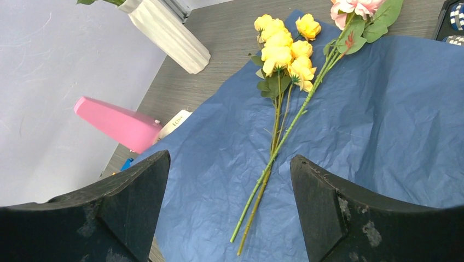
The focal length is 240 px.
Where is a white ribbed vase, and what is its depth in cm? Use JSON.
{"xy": [154, 19], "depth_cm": 51.7}
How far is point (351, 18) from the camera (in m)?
0.388
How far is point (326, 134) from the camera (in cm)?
36.4
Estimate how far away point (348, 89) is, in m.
0.378
